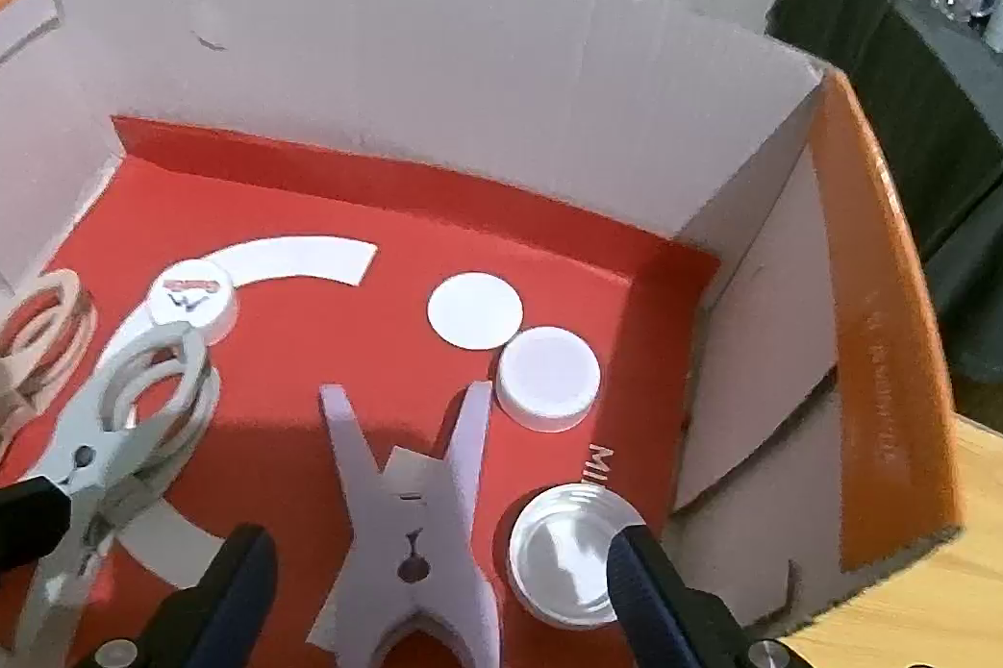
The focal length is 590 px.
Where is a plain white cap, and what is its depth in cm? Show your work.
Pixel: (546, 377)
Endpoints: (548, 326), (548, 432)
Size in the image = 432 − 326 = 106 px
True size ≈ 3.3 cm
Depth = focal length × true size / size in the image = 590 × 3.3 / 106 = 18.4 cm
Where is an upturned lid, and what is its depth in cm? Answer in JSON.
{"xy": [568, 557], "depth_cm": 14.9}
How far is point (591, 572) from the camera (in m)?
0.147
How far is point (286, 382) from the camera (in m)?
0.185
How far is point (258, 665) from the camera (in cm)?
13.7
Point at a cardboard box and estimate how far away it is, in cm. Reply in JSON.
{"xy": [443, 58], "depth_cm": 16.1}
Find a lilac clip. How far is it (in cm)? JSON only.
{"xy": [419, 567], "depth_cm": 13.6}
